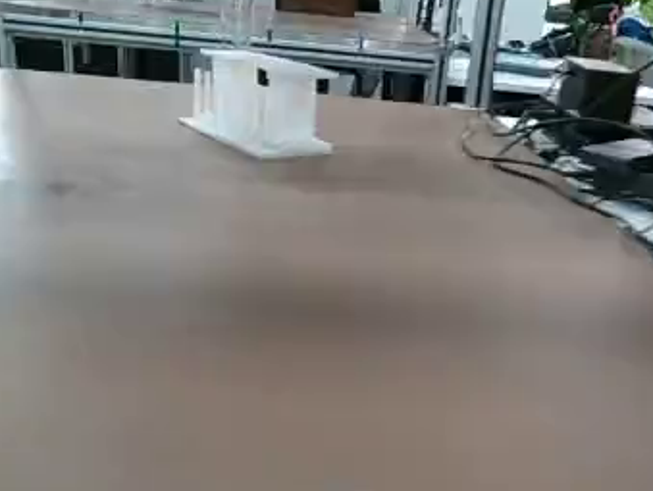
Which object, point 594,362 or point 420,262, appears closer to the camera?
point 594,362

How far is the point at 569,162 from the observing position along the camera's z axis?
99.1 centimetres

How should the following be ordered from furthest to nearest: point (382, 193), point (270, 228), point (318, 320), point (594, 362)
point (382, 193) → point (270, 228) → point (318, 320) → point (594, 362)

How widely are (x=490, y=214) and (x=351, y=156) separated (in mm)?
253

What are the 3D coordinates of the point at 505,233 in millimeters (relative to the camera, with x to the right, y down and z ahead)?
(160, -10, 660)

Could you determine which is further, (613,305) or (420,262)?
(420,262)

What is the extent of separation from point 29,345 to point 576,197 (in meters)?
0.598

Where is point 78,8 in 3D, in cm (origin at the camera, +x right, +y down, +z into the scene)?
(-67.1, -63.8, 216.8)

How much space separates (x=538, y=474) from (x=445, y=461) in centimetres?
4.1

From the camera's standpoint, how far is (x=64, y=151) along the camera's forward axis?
830mm

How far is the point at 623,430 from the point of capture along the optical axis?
0.348 metres

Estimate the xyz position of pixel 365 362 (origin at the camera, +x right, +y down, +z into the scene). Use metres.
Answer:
(0.021, 0.064, 0.402)

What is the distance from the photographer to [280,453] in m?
0.316

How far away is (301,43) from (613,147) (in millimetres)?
1237

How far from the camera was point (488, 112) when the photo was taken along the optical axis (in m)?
1.370

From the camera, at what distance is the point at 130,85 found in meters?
1.327

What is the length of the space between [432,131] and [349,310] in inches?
28.76

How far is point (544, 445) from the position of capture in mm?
333

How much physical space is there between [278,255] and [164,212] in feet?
0.444

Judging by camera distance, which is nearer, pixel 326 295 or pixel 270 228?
pixel 326 295

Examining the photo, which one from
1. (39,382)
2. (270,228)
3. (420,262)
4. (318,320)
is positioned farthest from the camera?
(270,228)

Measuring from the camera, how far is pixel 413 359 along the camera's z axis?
411 millimetres

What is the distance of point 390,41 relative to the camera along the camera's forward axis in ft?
6.716
